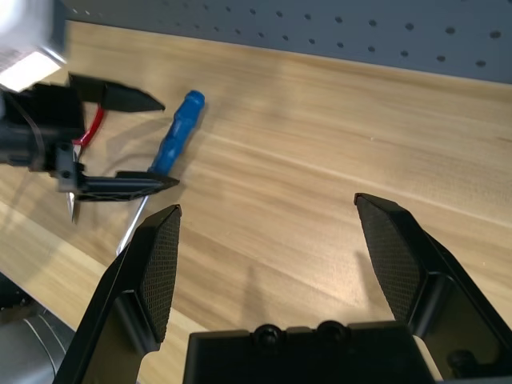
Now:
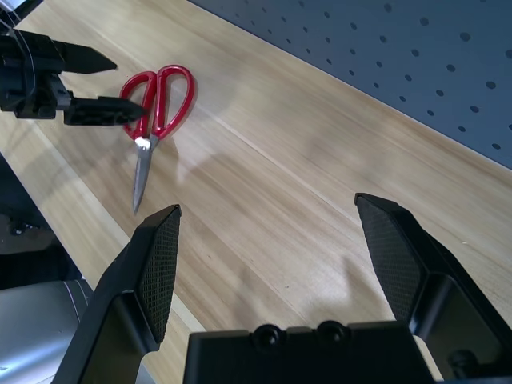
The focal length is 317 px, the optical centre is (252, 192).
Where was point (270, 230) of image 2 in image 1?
[205, 193]
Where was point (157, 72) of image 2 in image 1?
hidden
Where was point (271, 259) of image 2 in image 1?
[212, 217]
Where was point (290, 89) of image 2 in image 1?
[193, 66]
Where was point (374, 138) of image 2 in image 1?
[276, 83]
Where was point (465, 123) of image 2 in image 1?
[341, 38]
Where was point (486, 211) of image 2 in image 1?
[386, 109]
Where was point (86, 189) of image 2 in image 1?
[22, 218]
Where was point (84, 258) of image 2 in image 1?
[34, 282]
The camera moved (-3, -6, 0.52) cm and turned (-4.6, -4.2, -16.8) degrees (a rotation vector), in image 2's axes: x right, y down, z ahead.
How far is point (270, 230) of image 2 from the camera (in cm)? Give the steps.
Same point in image 1: (205, 193)
Lens distortion: small
Without the rotation = (205, 193) rotated by (4.6, 4.2, 16.8) degrees = (233, 158)
Disparity in y = 158 - 230 = -72 px
Pixels from centre = 158 - 192 = -34 px
Depth = (focal length × move down - pixels from centre × move ahead) / disparity = (317 × (-6) - (-34) × 0.52) / (-72) = (-1902 - (-17.68)) / (-72) = -1884.32 / (-72) = 26.2 cm
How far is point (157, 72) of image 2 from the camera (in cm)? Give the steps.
Same point in image 1: hidden, so can't triangulate
Estimated depth ≈ 34.7 cm
